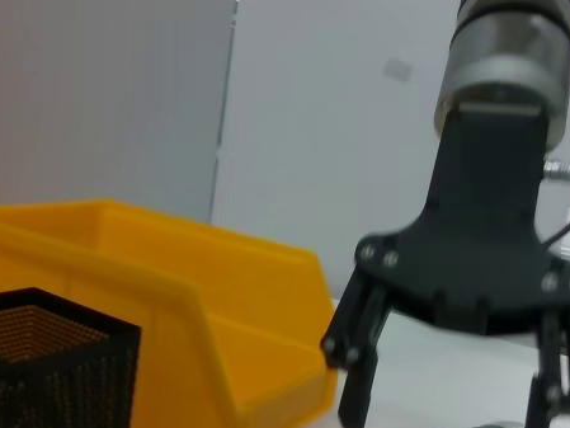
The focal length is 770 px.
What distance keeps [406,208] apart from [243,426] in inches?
21.29

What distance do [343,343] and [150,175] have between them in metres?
0.52

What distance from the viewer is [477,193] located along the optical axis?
1.112 ft

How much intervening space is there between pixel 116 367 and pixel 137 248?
242 millimetres

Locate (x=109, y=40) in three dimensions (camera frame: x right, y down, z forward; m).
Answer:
(-0.156, -0.154, 0.695)

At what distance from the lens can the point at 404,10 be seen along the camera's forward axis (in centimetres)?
86.5

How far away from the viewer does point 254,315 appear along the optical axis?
52.4 centimetres

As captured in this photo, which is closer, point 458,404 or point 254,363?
point 254,363

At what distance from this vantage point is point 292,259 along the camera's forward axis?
0.51m

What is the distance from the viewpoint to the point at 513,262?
1.045 ft

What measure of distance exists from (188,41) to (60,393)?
0.58 meters

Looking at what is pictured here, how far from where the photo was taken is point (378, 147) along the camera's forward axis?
2.934 feet

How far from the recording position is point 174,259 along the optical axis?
55.1cm

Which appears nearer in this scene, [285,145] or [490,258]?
[490,258]

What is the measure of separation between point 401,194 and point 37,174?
0.43 metres

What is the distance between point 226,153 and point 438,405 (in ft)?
1.49

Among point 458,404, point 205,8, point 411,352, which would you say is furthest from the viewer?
point 205,8

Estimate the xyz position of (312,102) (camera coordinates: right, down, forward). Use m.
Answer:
(0.032, -0.130, 0.909)

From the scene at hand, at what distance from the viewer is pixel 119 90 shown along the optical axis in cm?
72.4

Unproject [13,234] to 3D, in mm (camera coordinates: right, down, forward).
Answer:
(-156, 12, 444)

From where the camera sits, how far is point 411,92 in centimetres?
87.5

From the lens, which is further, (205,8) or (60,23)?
(205,8)

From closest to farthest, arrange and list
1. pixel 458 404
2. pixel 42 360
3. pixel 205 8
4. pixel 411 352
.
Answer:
pixel 42 360
pixel 458 404
pixel 411 352
pixel 205 8
